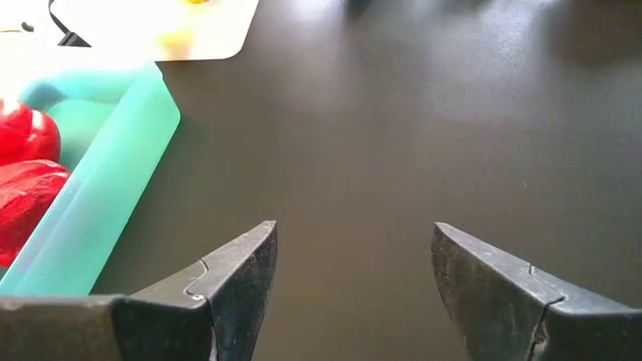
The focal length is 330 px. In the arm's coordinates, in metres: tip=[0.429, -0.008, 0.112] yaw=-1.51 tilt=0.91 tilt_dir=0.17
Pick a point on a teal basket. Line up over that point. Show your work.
Teal basket: at (101, 191)
Going straight down, the gripper lands at: (367, 307)
Error right in the image ≈ -0.186 m
Error up in the image ≈ 0.078 m
Image right, in the arm's axes = (cos(yaw), sin(yaw)) = (cos(-1.51), sin(-1.51)) = (0.061, -0.998)
Image up, in the arm's axes = (-sin(yaw), cos(yaw)) = (0.998, 0.061)
Move = error right × image right + error up × image up = -0.186 × (0.061, -0.998) + 0.078 × (0.998, 0.061) = (0.066, 0.190) m
Target = tip + move = (0.429, -0.008) + (0.066, 0.190) = (0.495, 0.182) m
Distance to move = √(0.066² + 0.190²) = 0.201 m
Lined up before the move (within 0.02 m)? 0.201 ≥ 0.02, so no
